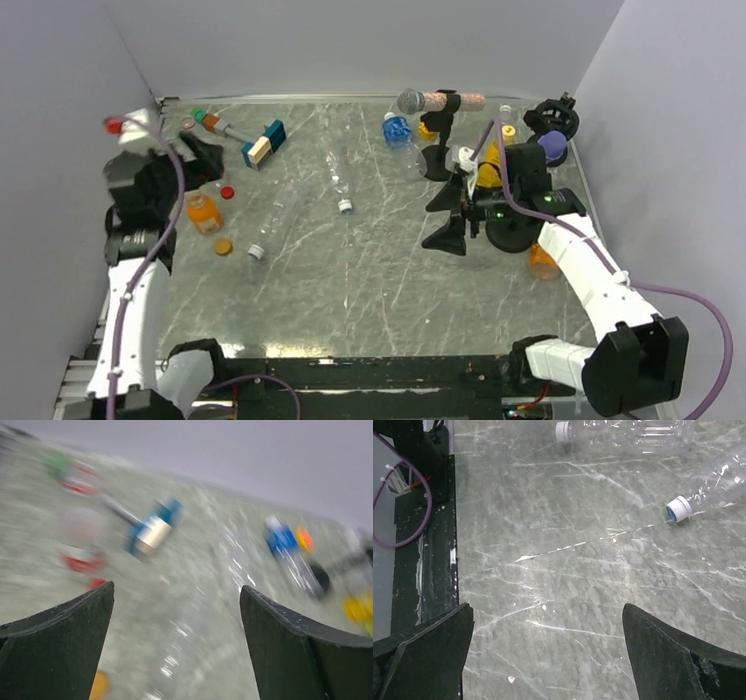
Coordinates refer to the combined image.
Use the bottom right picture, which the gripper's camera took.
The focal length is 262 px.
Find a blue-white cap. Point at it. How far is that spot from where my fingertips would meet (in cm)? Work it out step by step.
Where the fingertips would meet: at (546, 610), depth: about 14.9 cm
Blue-white cap: at (679, 508), depth: about 35.1 cm
Forward = object depth - fingertip depth = 35.1 - 14.9 = 20.2 cm
Right of the fingertips: about 17.2 cm
Down from the fingertips: about -11.3 cm
Straight-line distance = sqrt(forward^2 + right^2 + down^2) = sqrt(20.2^2 + 17.2^2 + (-11.3)^2) = 28.8 cm
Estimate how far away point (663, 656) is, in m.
0.090
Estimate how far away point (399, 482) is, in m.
0.523
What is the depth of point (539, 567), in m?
0.397
